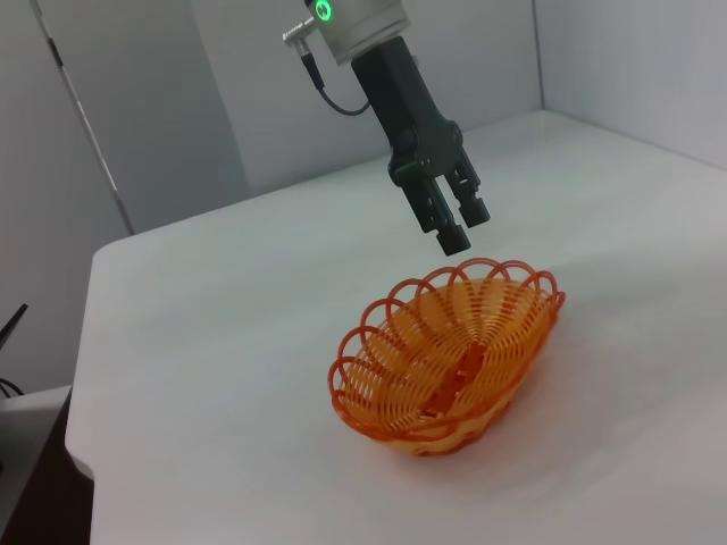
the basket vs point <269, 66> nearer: The basket.
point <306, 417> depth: 44.5 cm.
